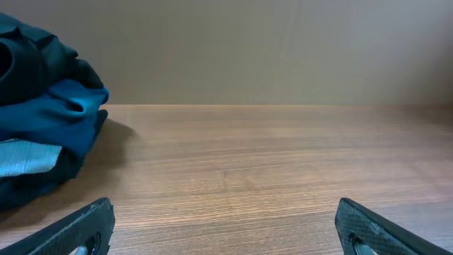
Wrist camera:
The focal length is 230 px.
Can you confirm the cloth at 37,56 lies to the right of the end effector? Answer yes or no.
No
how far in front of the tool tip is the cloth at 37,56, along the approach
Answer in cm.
22.2 centimetres
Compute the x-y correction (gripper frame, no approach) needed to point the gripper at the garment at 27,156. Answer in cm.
23.8 centimetres to the left / 7.8 centimetres down
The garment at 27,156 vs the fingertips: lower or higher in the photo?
Higher
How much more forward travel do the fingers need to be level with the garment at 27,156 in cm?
15.7 centimetres
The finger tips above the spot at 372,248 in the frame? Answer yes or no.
Yes
